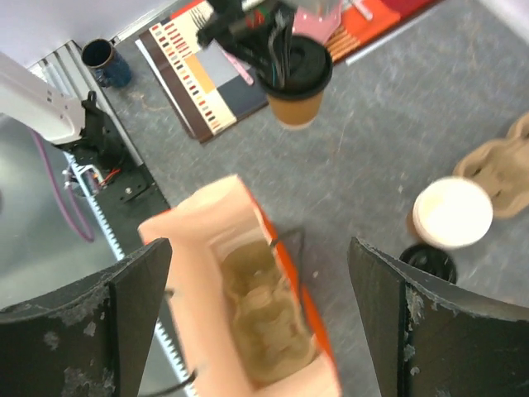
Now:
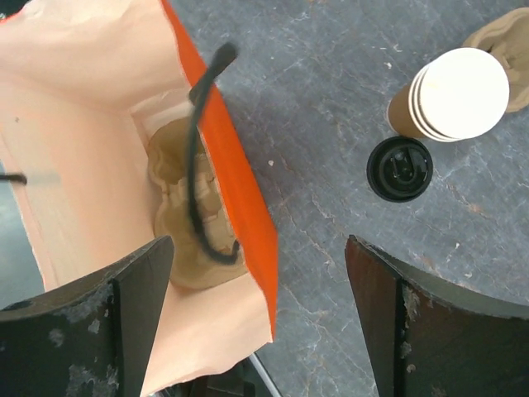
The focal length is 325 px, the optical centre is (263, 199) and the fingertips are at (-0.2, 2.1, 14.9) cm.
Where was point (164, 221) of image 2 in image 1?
[239, 327]
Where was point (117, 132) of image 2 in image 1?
[201, 261]
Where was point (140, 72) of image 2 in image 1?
[219, 222]
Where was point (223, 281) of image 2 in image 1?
[291, 373]
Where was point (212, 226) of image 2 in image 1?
[274, 329]
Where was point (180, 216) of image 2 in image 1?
[250, 322]
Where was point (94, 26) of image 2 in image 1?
[207, 205]
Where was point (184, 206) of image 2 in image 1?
[252, 314]
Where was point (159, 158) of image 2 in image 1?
[231, 277]
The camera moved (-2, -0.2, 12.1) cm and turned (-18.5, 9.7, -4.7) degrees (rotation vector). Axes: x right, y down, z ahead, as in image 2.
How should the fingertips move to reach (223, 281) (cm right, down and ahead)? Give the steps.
Same point in image 1: (291, 373)
Lens distortion: too large to triangulate
Depth by eye ≈ 33.1 cm
Right of the camera = (x - centre x) × depth / focal length = (223 - 263) × 33.1 / 325 = -4.1 cm
Down from the camera = (y - centre y) × depth / focal length = (281 - 199) × 33.1 / 325 = 8.4 cm
Offset = (right, down, depth) - fingertips = (-4.1, 8.4, 33.1) - (-0.2, 2.1, 14.9) = (-3.9, 6.3, 18.2) cm
Would the fingertips close on that exact spot? no
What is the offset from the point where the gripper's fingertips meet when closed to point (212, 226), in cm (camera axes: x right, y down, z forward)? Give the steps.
Same point in image 1: (274, 329)
Lens distortion: small, but there's too little parallax to triangulate reliably
Depth by eye ≈ 34.9 cm
Right of the camera = (x - centre x) × depth / focal length = (212 - 263) × 34.9 / 325 = -5.5 cm
Down from the camera = (y - centre y) × depth / focal length = (226 - 199) × 34.9 / 325 = 2.9 cm
Offset = (right, down, depth) - fingertips = (-5.5, 2.9, 34.9) - (-0.2, 2.1, 14.9) = (-5.3, 0.8, 20.0) cm
Would the fingertips close on that exact spot? no
